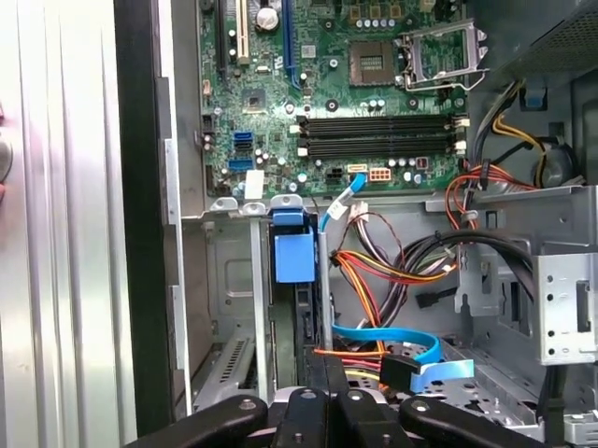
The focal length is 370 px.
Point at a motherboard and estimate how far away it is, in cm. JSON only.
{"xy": [308, 105], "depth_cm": 34.3}
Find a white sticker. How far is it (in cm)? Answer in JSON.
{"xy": [254, 177], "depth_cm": 28.7}
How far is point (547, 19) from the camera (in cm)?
24.3
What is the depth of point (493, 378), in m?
0.278
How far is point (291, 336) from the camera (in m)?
0.209
